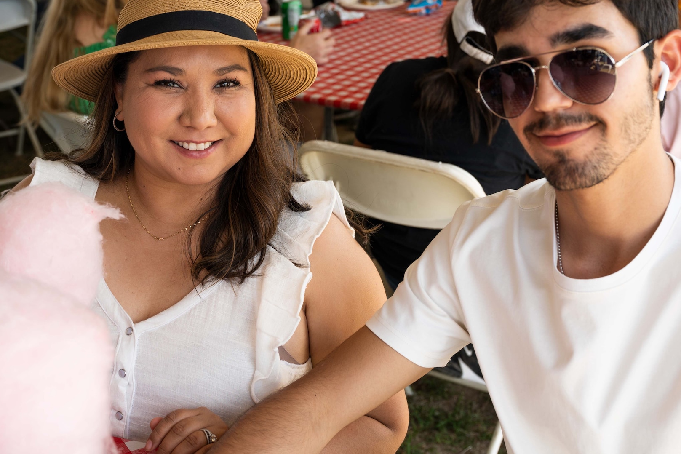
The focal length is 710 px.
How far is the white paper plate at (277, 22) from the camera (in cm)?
429.7
